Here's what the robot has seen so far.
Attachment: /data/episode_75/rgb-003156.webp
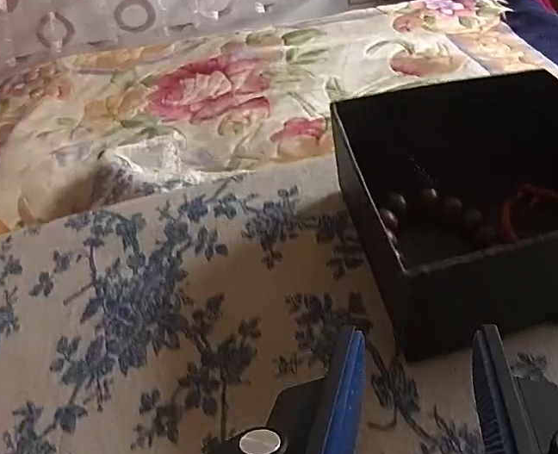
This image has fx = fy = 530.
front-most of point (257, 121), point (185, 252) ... Point (185, 252).
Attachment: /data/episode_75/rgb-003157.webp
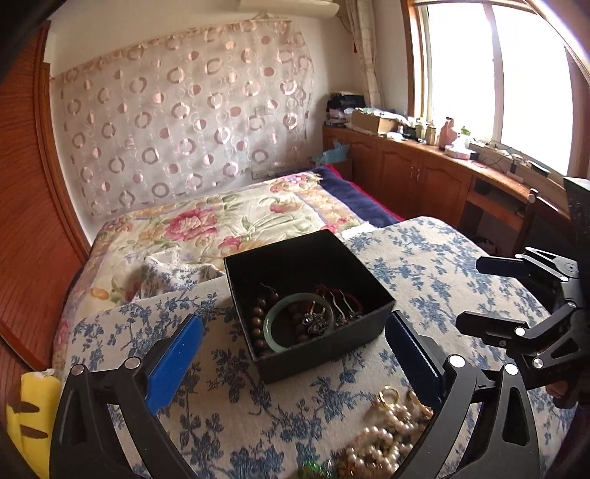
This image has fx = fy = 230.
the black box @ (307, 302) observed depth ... 9 inches.
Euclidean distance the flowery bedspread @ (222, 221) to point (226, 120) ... 46 inches.
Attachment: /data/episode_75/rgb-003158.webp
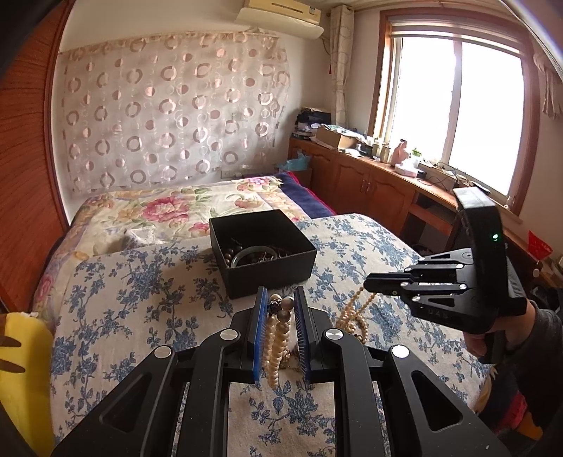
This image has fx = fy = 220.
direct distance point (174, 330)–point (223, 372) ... 8 inches.
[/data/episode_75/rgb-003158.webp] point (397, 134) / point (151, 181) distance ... 94 inches.
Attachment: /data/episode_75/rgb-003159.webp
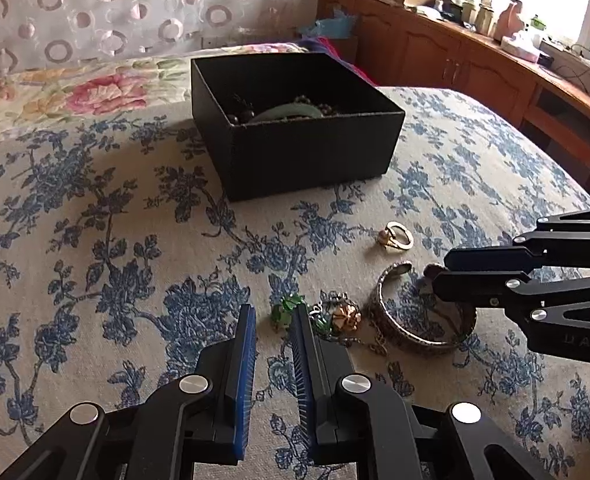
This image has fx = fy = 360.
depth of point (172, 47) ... 70 inches.
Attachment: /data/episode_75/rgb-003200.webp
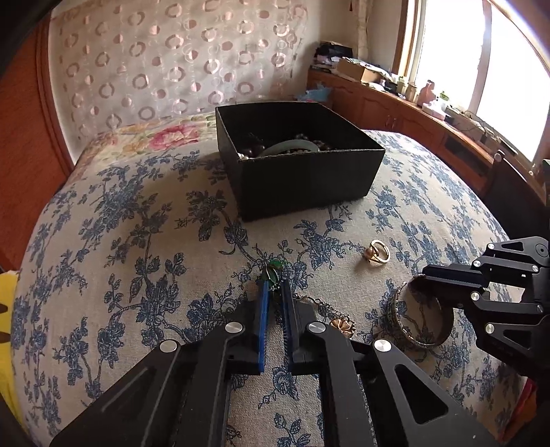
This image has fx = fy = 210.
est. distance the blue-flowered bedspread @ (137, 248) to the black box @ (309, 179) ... 6 inches.
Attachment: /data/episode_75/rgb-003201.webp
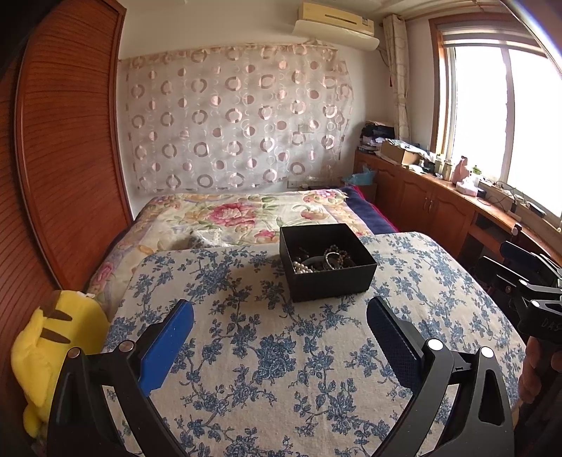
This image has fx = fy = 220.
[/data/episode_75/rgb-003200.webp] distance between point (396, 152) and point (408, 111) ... 46 inches.
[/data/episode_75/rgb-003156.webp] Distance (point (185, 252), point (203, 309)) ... 2 inches.
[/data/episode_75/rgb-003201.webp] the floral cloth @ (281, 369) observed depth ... 9 inches.
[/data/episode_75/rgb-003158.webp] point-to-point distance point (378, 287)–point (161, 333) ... 10 inches.
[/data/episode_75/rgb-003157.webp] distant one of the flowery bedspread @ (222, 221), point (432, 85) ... Point (432, 85).
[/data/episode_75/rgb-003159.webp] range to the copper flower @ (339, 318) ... 7 inches.
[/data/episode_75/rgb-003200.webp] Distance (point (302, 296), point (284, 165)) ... 3 inches.
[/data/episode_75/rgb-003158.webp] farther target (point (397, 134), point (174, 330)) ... Point (397, 134).
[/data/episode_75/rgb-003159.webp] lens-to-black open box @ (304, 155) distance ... 9 inches.
